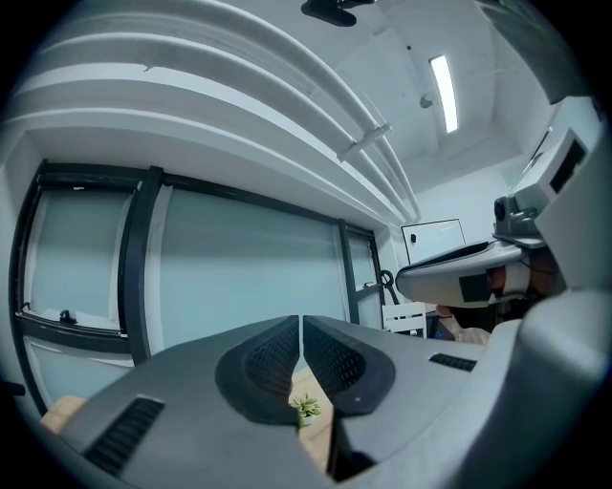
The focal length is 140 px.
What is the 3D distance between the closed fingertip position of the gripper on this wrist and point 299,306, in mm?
1013

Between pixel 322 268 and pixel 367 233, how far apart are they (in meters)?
1.034

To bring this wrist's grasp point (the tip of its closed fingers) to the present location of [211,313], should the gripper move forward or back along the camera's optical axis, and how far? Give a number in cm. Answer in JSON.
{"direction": "forward", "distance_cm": 55.5}

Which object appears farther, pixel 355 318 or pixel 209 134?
pixel 355 318

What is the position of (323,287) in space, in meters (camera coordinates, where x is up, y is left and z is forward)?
(-0.378, -0.186, 1.241)

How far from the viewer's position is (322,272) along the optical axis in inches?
50.33

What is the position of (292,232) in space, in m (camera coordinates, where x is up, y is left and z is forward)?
(0.096, 0.086, 1.164)

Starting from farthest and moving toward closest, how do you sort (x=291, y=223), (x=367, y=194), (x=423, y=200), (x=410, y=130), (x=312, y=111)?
(x=423, y=200)
(x=410, y=130)
(x=367, y=194)
(x=291, y=223)
(x=312, y=111)

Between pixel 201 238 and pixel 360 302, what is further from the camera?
pixel 360 302

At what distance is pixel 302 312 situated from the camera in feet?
3.385

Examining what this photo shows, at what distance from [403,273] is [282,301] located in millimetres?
958

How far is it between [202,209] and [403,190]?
6.268ft

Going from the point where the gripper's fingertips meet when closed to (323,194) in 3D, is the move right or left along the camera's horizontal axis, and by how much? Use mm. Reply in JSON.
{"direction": "right", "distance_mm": 151}

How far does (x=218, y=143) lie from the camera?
55.3 centimetres

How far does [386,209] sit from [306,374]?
2048mm

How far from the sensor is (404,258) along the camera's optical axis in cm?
205.2

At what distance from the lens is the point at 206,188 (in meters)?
0.741

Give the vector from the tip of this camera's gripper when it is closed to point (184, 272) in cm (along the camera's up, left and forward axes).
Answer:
(-9.6, 63.1, 51.9)

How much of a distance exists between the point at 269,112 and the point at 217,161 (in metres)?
0.401

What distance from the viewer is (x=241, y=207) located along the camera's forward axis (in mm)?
929

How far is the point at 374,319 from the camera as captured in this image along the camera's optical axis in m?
1.689

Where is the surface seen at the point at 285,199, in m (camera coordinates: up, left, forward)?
(0.347, 0.132, 1.072)

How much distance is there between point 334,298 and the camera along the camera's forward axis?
4.232 ft

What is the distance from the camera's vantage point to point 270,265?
971 millimetres

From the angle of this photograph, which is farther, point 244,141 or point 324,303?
point 324,303

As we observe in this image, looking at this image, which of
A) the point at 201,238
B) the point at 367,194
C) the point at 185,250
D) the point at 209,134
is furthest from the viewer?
the point at 367,194

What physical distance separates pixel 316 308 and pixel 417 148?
322.8cm
